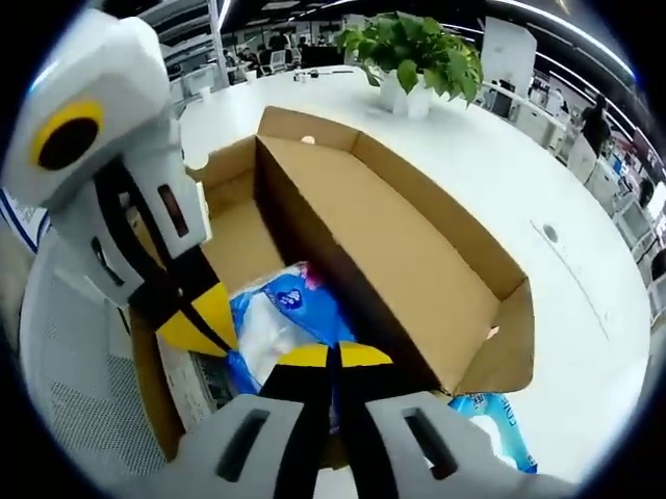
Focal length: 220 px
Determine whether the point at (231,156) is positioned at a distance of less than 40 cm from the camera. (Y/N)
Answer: Y
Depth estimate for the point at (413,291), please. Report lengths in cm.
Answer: 11.9 cm
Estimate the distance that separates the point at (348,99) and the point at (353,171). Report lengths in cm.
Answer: 48.6 cm
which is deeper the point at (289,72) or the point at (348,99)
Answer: The point at (289,72)
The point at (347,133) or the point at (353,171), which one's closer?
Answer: The point at (353,171)
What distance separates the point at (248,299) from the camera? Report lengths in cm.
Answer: 14.0 cm
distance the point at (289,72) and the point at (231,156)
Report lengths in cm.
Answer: 141.5 cm
